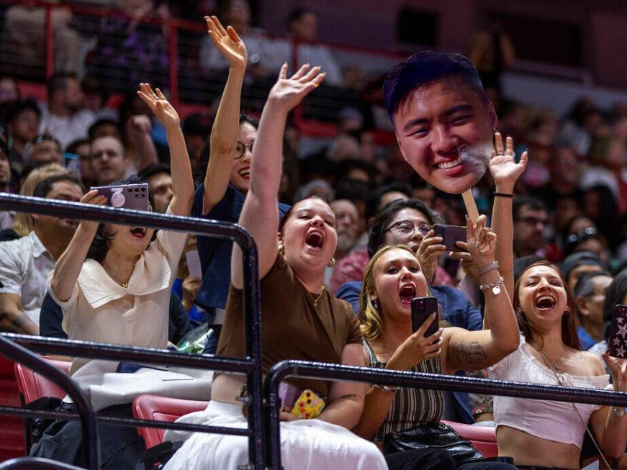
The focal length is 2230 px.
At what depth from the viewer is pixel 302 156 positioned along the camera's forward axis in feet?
58.3

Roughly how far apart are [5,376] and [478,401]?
2.00 meters

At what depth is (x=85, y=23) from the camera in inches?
696

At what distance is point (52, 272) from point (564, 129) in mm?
14909

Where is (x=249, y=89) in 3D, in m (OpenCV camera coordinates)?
(-0.49, -1.11, 17.01)

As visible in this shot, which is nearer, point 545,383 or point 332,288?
point 545,383

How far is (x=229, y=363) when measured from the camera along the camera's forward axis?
18.3ft

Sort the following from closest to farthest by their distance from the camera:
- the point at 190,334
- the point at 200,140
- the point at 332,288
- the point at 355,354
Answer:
the point at 355,354 → the point at 190,334 → the point at 332,288 → the point at 200,140

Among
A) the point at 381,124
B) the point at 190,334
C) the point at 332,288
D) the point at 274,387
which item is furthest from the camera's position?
the point at 381,124

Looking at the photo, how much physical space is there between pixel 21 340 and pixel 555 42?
801 inches

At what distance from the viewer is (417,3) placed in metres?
23.8

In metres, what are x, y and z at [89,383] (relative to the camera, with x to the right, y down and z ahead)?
(-0.75, 0.50, 7.49)

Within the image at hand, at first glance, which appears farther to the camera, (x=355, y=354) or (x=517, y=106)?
(x=517, y=106)

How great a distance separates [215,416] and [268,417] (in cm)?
55

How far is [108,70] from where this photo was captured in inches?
658

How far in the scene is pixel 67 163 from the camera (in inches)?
490

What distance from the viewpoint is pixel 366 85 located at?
782 inches

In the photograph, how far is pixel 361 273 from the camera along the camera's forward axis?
10.0 meters

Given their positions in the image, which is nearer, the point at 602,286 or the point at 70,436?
the point at 70,436

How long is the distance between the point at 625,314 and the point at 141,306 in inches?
70.2

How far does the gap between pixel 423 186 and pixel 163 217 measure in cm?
794

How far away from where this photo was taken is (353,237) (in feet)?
39.5

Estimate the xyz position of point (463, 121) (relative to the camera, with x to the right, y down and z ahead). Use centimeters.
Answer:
(51, -38, 750)
